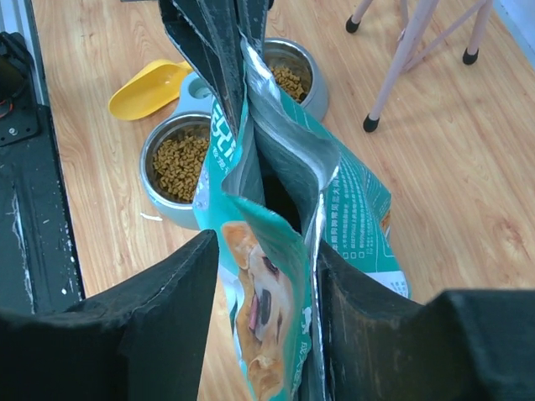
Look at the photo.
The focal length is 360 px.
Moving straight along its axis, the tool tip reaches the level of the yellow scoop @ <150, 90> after 36.8 centimetres.
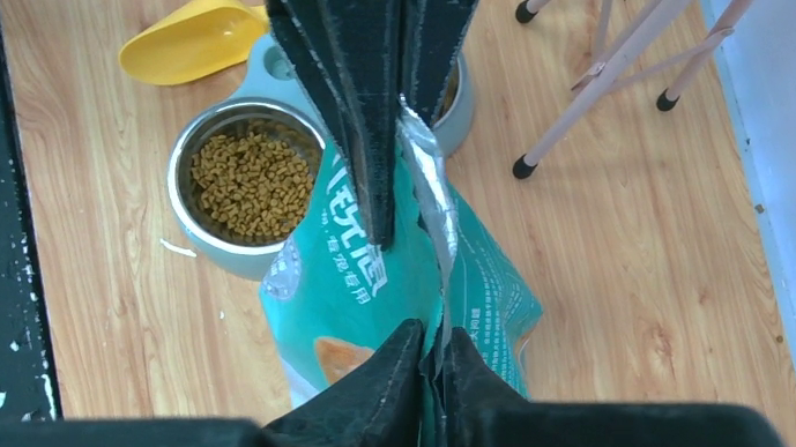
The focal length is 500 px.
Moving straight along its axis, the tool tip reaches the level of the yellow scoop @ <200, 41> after 35.4 centimetres.
